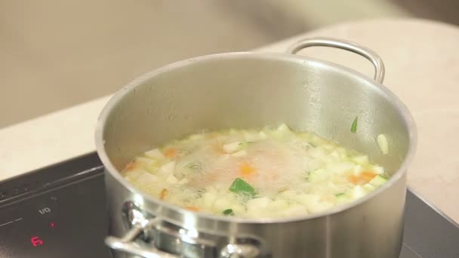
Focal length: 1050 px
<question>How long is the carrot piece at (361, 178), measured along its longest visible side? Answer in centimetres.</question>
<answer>approx. 2.2 centimetres</answer>
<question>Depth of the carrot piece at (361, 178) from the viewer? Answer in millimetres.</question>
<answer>approx. 863 millimetres</answer>
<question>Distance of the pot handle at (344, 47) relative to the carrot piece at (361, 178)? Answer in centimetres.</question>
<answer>approx. 11.0 centimetres</answer>
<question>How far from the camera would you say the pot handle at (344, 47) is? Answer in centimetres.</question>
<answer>approx. 87.7 centimetres</answer>
